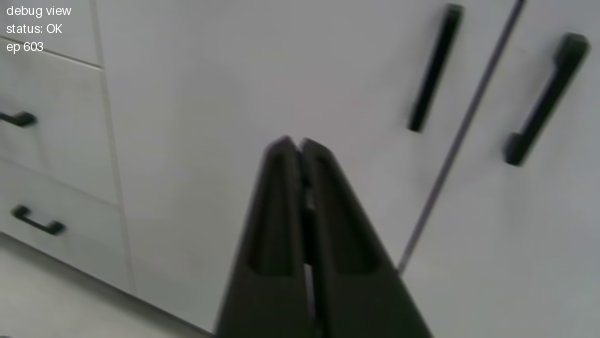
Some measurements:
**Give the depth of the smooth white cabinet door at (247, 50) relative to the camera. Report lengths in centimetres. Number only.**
39.3

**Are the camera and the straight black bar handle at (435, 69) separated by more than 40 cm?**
no

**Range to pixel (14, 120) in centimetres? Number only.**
54.6

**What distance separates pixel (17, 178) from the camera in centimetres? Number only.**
65.8

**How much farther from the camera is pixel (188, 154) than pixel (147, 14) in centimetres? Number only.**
8.1

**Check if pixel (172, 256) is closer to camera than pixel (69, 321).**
yes

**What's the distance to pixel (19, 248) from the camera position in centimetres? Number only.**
86.1

